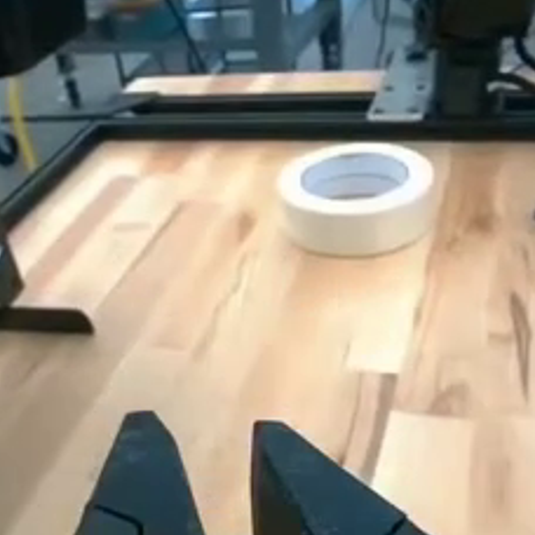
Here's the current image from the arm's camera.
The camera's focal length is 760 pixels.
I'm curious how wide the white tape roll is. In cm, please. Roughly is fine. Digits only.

11

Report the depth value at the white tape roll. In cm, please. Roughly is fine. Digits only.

60

